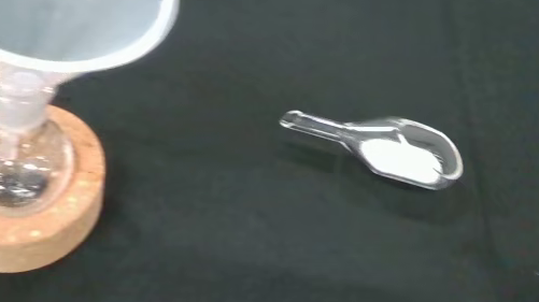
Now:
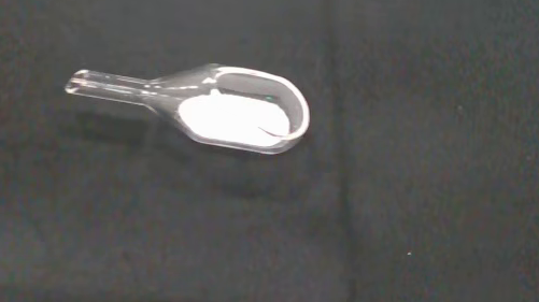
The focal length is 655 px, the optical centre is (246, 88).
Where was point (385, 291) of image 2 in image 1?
[522, 298]
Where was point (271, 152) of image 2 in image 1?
[434, 187]
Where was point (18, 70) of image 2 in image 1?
[238, 106]
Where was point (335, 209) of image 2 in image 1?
[479, 234]
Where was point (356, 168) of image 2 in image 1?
[493, 205]
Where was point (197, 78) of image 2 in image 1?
[379, 127]
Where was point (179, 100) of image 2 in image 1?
[361, 141]
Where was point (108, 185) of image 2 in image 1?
[312, 198]
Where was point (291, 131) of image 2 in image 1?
[445, 172]
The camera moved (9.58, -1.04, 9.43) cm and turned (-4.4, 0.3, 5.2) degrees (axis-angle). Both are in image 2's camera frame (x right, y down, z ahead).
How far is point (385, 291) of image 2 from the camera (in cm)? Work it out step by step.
In image 1: (522, 298)
Lens distortion: small
With the camera's turn undone = (522, 298) rotated by (4.4, -0.3, -5.2) degrees = (528, 219)
Parallax in x = 528 - 385 = 143 px
Pixels from centre = 528 - 246 = 282 px
Depth = (focal length × move right - pixels from centre × move ahead) / parallax = (655 × 9.58 - 282 × 9.43) / 143 = (6274.9 - 2659.26) / 143 = 3615.64 / 143 = 25.3 cm
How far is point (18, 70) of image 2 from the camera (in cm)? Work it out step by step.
In image 1: (238, 106)
Lens distortion: small
With the camera's turn undone = (238, 106) rotated by (4.4, -0.3, -5.2) degrees = (234, 57)
Parallax in x = 234 - 18 = 216 px
Pixels from centre = 234 - 246 = -12 px
Depth = (focal length × move right - pixels from centre × move ahead) / parallax = (655 × 9.58 - (-12) × 9.43) / 216 = (6274.9 - (-113.16)) / 216 = 6388.06 / 216 = 29.6 cm
